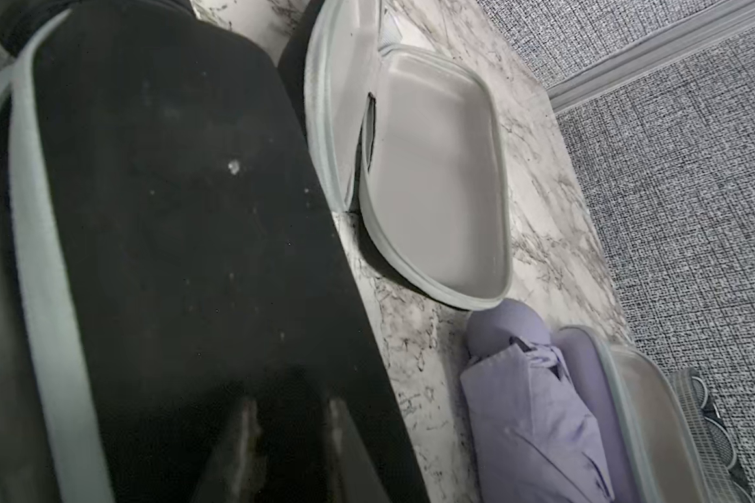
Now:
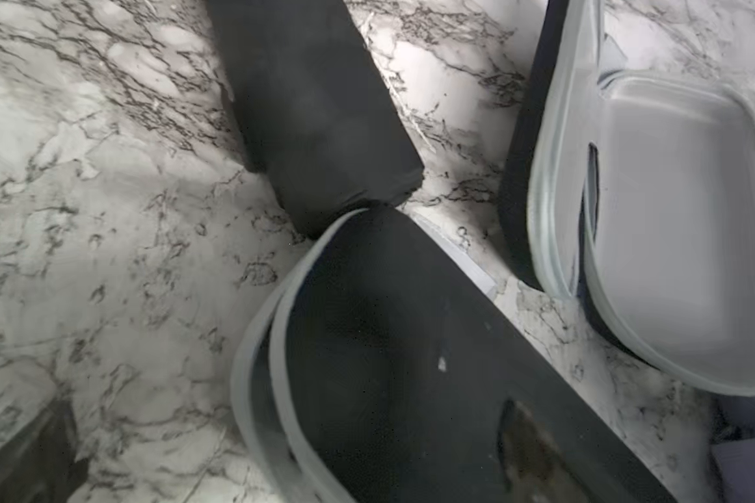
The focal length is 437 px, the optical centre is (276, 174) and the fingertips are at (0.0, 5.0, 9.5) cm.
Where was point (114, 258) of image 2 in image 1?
out of view
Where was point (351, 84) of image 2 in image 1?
out of view
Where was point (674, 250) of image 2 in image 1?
[433, 200]
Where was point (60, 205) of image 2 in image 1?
out of view
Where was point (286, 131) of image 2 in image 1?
out of view
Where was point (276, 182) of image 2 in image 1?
out of view
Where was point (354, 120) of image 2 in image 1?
out of view
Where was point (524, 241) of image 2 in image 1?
[301, 101]
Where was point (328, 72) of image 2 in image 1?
out of view
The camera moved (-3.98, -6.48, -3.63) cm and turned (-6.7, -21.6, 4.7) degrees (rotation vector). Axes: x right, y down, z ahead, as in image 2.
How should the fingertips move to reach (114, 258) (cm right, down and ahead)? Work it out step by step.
Same point in image 1: out of view, so can't triangulate
Depth ≈ 15.0 cm
Right of the camera ≈ -5.6 cm
Down from the camera ≈ 2.7 cm
Offset = (right, down, depth) − fingertips = (-5.6, 2.7, 15.0) − (0.0, 5.0, 9.5) = (-5.6, -2.3, 5.5) cm
Would the fingertips close on that exact spot? no
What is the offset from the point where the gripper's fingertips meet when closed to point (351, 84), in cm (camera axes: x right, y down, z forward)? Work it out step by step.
Same point in image 1: out of view, so can't triangulate
Depth ≈ 16.6 cm
Right of the camera ≈ 2.8 cm
Down from the camera ≈ -3.2 cm
Offset = (right, down, depth) − fingertips = (2.8, -3.2, 16.6) − (0.0, 5.0, 9.5) = (2.8, -8.2, 7.1) cm
Would the fingertips close on that exact spot? no
